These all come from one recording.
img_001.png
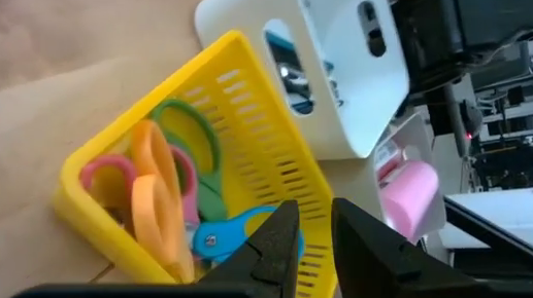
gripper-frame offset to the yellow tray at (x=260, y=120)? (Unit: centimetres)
2.5 cm to the left, 0.7 cm up, 9.5 cm forward

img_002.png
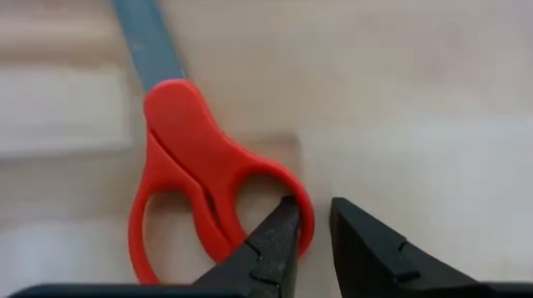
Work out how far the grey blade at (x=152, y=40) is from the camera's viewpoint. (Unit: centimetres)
Roughly 10.3 cm

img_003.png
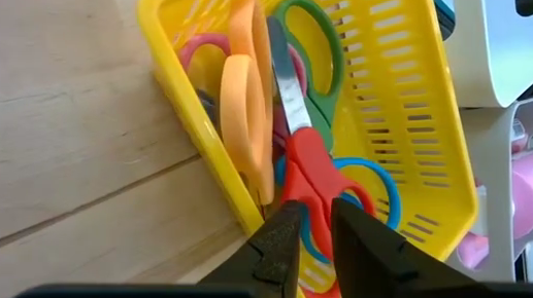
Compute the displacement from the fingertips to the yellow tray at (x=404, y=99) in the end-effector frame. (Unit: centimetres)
5.3 cm to the right, 2.2 cm up, 7.8 cm forward

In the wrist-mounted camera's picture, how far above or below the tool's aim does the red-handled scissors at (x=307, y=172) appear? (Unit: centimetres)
0.5 cm up

